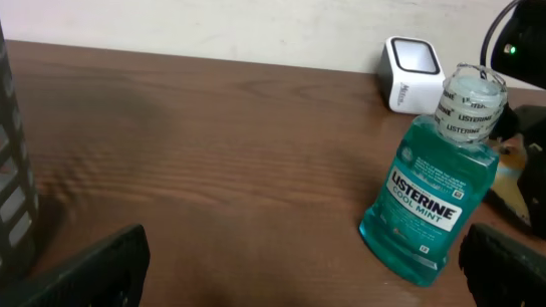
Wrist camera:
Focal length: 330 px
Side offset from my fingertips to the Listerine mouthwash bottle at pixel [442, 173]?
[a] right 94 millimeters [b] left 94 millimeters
a
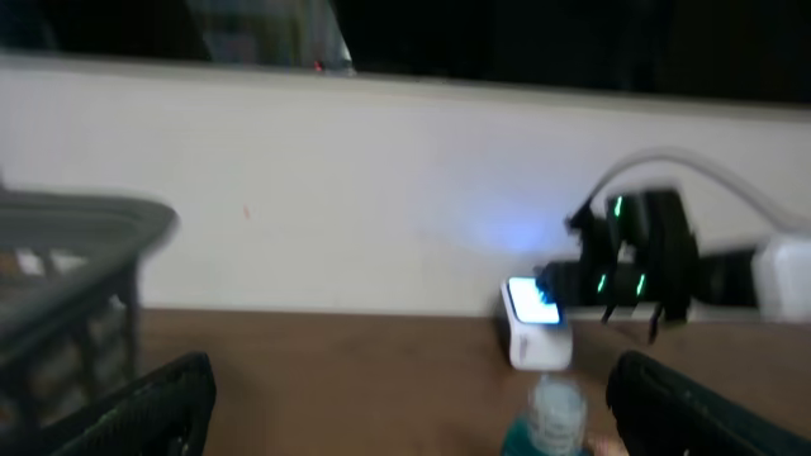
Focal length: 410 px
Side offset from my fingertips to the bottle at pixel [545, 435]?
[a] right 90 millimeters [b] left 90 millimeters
a
